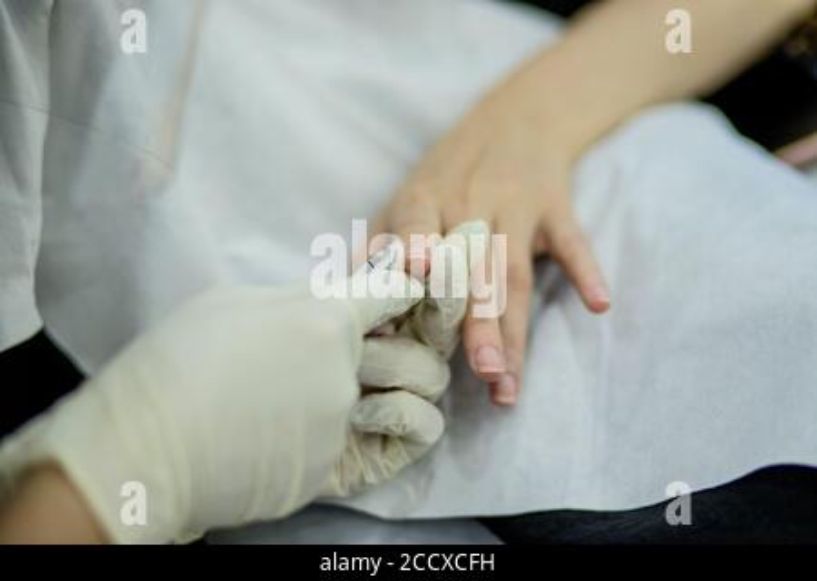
Quick one: depth of point x=808, y=151? Say it as you would aloud.
Fifty-seven centimetres.
Would point x=494, y=480 be farther from the viewpoint than point x=393, y=98?
No.
Could you tell me how far apart point x=734, y=411 and the white latex glove at pixel x=409, y=374 really are? Say it as you would aloud.
Thirteen centimetres.
Say the depth of the white latex glove at pixel x=409, y=374. Say it as you would aloud.
Forty-five centimetres.
how far away is point x=494, y=480 from point x=393, y=98
Say it as you would aloud.
Twenty-one centimetres.
Where along the depth axis is point x=734, y=411, counting from the camera? Say it as you would aloud.
Forty-six centimetres.
